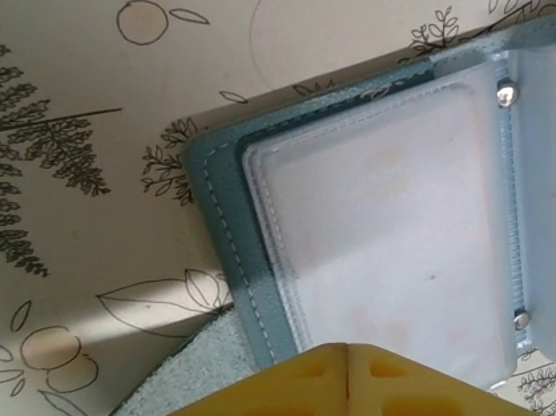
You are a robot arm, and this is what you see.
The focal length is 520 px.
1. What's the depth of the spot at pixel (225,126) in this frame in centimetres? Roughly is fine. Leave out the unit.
10
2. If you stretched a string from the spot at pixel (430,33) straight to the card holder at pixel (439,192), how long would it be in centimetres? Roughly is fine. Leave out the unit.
4
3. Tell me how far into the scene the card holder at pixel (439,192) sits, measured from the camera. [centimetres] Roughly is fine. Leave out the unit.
12
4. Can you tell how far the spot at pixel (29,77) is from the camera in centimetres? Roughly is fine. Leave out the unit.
9
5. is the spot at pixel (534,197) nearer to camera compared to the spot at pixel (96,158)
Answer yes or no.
No
